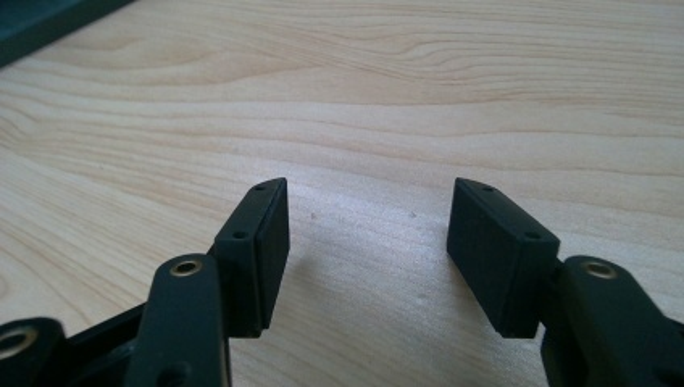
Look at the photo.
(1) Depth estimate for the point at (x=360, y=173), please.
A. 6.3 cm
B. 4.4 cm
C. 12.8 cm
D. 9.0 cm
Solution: C
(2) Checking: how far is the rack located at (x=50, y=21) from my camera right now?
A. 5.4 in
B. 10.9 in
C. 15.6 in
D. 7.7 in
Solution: D
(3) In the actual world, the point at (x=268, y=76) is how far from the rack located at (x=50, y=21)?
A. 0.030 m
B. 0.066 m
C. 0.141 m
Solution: C
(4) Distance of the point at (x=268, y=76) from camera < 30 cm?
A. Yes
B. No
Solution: A
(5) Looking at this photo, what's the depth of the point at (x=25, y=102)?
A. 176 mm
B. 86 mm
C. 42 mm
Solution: A
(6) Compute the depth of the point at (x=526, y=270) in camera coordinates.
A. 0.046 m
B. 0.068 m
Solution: B
